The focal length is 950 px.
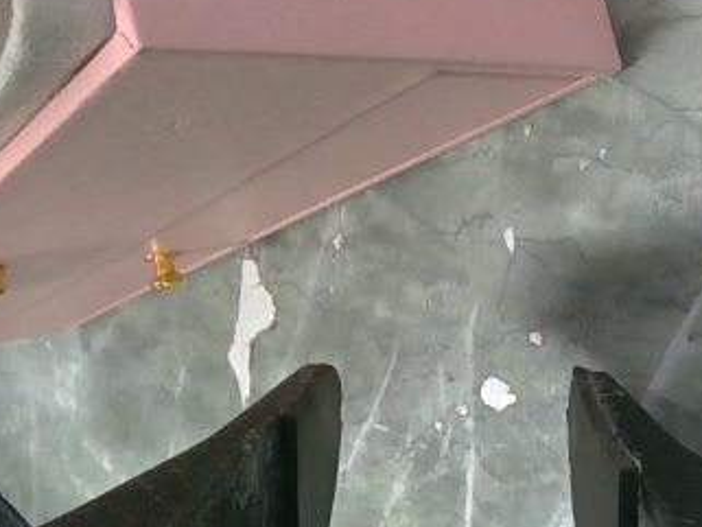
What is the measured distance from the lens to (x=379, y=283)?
0.638 ft

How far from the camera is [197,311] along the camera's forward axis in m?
0.256

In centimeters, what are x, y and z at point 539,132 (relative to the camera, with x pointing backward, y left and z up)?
(-15.6, -3.2, 2.2)

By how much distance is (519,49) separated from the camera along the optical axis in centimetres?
12.7

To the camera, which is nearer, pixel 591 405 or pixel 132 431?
pixel 591 405

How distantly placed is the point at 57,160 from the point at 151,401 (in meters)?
0.170

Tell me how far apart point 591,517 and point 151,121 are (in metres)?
0.071

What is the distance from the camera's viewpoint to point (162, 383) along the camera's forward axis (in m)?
0.278

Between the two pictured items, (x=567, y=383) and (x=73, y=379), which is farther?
(x=73, y=379)

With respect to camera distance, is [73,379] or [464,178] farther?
[73,379]

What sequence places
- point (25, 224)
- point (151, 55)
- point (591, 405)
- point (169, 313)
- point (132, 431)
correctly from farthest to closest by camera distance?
point (132, 431) > point (169, 313) > point (25, 224) > point (591, 405) > point (151, 55)

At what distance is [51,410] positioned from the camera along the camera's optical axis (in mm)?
349

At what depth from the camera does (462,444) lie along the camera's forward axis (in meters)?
0.180

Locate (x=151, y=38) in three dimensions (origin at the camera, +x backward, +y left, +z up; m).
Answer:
(-0.094, 0.018, 0.021)

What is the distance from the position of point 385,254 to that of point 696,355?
0.238 ft

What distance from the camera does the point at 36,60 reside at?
9.8 centimetres

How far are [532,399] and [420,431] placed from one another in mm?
33

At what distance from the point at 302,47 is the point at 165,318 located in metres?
0.177

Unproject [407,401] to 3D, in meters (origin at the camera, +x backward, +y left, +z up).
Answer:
(-0.191, -0.012, -0.028)

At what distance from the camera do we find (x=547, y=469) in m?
0.163

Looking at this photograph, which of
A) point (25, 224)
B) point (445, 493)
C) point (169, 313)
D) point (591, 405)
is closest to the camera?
point (591, 405)

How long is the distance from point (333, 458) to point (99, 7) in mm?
82

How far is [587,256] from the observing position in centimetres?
15.1
